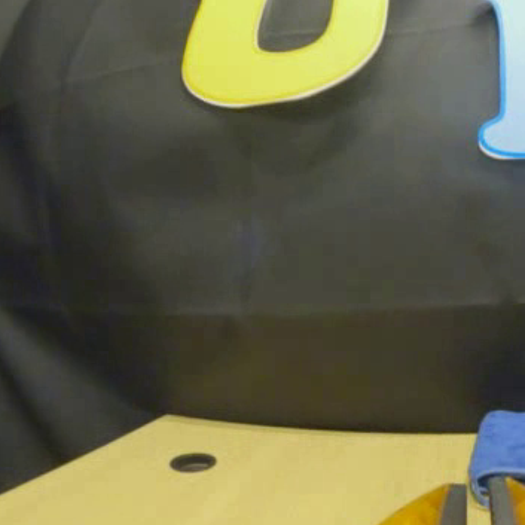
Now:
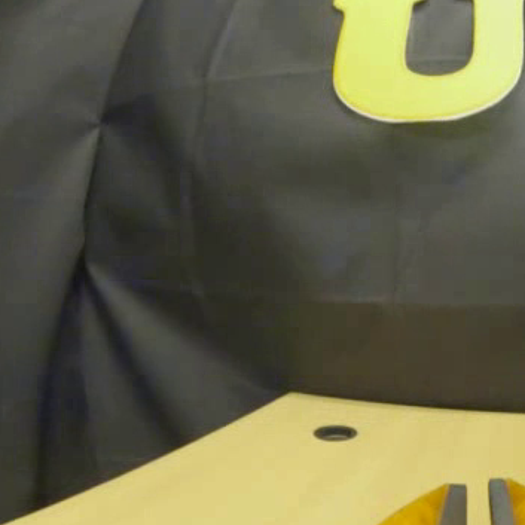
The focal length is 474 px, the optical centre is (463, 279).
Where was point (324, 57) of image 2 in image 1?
[178, 44]
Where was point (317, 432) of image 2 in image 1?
[174, 461]
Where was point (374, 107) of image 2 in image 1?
[219, 92]
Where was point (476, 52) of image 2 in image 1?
[334, 21]
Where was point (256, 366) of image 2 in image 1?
[130, 388]
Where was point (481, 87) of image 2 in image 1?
[336, 58]
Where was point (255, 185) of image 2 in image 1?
[106, 189]
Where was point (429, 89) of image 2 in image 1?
[279, 67]
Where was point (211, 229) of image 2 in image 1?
[69, 241]
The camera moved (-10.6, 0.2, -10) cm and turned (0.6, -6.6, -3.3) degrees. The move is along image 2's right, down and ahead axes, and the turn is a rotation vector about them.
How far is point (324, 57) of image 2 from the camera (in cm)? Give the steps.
Same point in image 1: (178, 44)
Lens distortion: too large to triangulate
Estimated depth ≈ 67.7 cm
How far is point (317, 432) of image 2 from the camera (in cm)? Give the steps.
Same point in image 1: (174, 461)
Lens distortion: too large to triangulate
Estimated depth ≈ 59.7 cm
